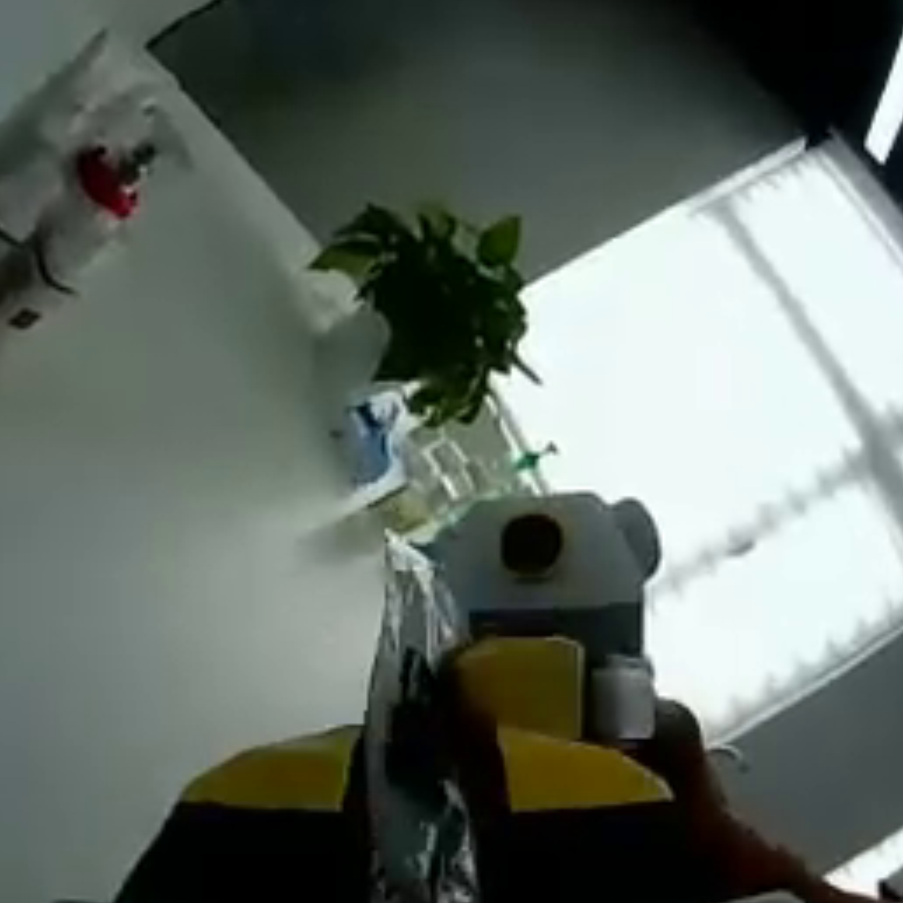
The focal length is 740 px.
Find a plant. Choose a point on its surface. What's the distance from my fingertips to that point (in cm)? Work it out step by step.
Where the fingertips would meet: pixel (403, 677), depth ≈ 12.4 cm
Plant: pixel (442, 278), depth ≈ 114.0 cm
Ahead = object depth - fingertip depth = 114.0 - 12.4 = 101.6 cm
Right of the fingertips ≈ 4.0 cm
Down from the fingertips ≈ -22.7 cm
Total distance = √(ahead² + right² + down²) = √(101.6² + 4.0² + (-22.7)²) = 104.2 cm
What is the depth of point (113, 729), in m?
0.328
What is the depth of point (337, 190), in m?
2.945
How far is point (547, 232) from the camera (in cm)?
269.7
